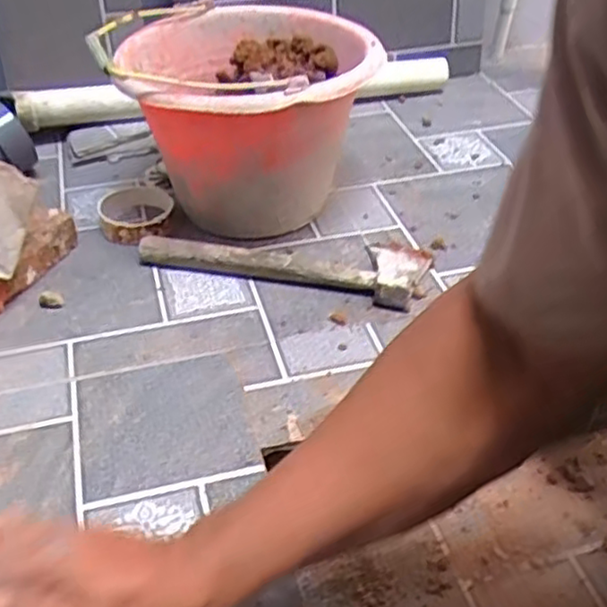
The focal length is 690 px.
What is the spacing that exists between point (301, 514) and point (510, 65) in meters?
1.139

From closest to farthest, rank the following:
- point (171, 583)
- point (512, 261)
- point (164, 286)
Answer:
point (512, 261), point (171, 583), point (164, 286)

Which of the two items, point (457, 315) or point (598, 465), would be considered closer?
point (457, 315)

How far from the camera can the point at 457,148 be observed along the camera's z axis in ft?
3.345

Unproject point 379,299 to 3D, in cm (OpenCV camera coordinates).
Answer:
(8.0, -0.4, 73.9)

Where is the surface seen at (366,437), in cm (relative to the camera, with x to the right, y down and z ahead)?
(3.7, 7.8, 40.0)

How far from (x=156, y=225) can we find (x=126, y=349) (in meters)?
0.191

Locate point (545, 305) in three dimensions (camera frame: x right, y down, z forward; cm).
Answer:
(11.7, 0.1, 33.8)

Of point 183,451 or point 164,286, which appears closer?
point 183,451

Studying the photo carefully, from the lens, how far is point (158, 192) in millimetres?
897

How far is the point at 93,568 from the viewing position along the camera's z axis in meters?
0.394

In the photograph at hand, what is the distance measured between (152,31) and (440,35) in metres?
0.551

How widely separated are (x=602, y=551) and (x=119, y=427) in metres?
0.441

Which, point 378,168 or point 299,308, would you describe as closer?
point 299,308

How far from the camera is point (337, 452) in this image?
404 millimetres

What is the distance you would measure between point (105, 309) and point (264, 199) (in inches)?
8.47

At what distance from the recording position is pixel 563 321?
0.336 m

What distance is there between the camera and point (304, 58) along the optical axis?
874 millimetres

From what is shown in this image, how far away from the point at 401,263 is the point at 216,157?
0.764ft

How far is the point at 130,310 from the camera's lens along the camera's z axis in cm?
72.6

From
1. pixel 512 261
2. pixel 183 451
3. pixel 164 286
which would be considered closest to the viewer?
pixel 512 261

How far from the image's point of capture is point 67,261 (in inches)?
30.74

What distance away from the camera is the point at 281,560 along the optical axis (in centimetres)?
39.3
